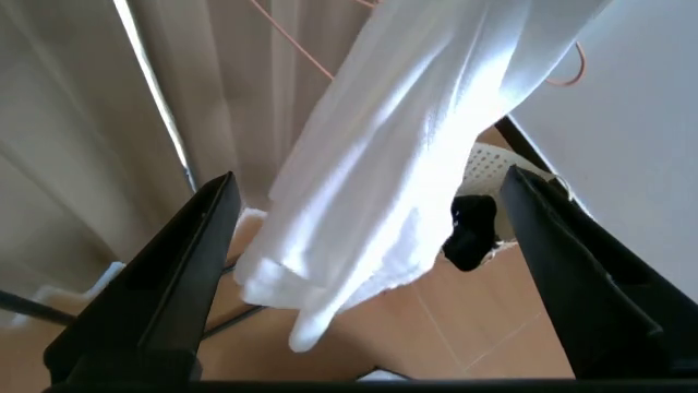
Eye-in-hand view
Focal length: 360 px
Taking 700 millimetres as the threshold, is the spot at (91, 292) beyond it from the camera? Yep
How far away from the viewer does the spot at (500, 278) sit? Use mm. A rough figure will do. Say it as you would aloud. One thousand three hundred sixty-five millimetres
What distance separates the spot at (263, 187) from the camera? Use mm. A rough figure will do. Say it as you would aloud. One thousand fifty-eight millimetres
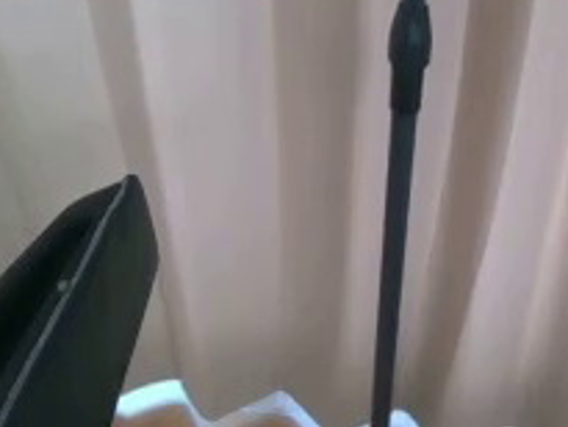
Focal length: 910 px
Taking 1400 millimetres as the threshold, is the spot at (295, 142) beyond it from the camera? Nope
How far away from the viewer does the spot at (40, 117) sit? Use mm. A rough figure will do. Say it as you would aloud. One thousand one hundred thirty-six millimetres
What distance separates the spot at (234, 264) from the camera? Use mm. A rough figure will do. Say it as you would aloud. One thousand two hundred fifteen millimetres
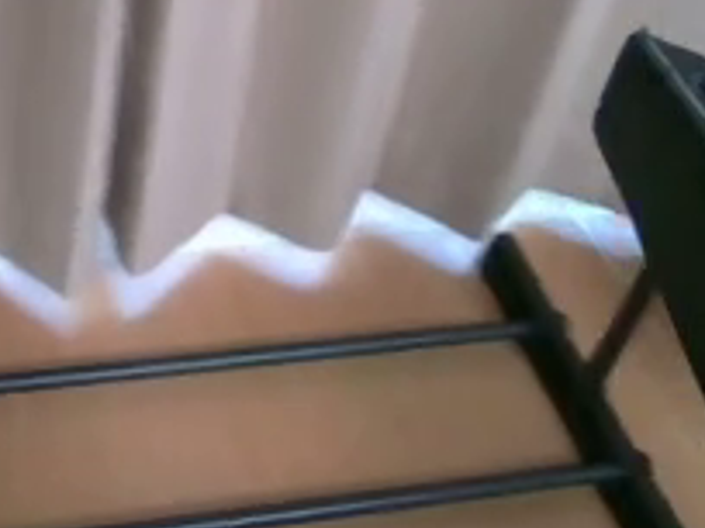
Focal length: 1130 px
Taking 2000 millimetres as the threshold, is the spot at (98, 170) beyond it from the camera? Nope
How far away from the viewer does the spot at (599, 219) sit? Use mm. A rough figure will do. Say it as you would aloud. One thousand three hundred forty millimetres
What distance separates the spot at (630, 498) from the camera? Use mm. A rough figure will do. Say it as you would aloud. One thousand eighty millimetres
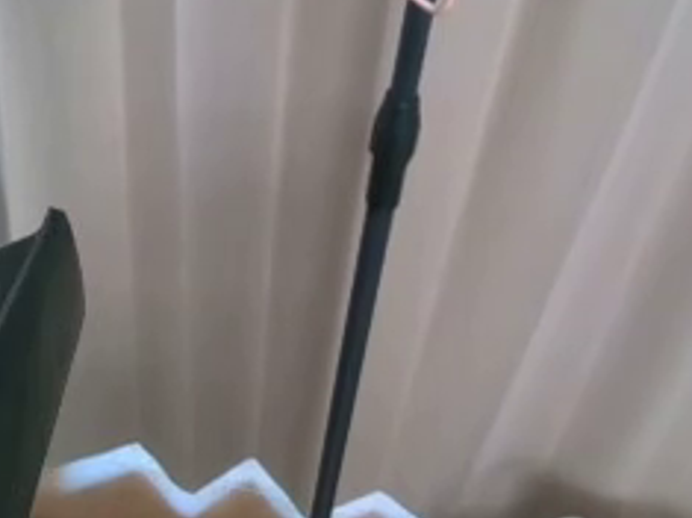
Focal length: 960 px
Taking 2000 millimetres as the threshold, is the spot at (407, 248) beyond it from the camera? Nope
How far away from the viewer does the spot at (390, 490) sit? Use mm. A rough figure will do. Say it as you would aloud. One thousand three hundred sixty-five millimetres
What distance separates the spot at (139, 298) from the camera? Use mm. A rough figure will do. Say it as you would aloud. One thousand one hundred forty-two millimetres
